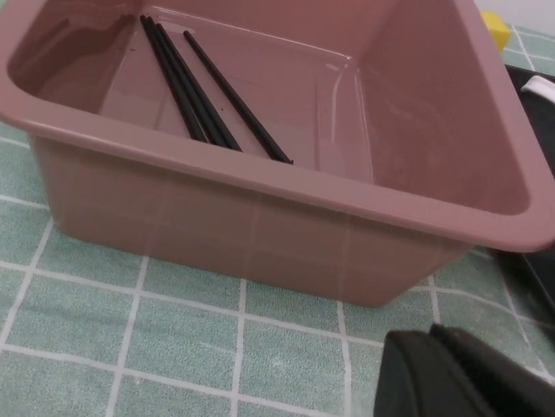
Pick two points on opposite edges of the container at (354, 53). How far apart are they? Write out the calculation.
True size ~ 21.0 cm
Opposite edges: (29, 139), (535, 139)
Size in pixels = 535 - 29 = 506 px
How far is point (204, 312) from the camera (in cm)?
27.2
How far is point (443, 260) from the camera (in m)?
0.246
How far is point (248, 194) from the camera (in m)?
0.227
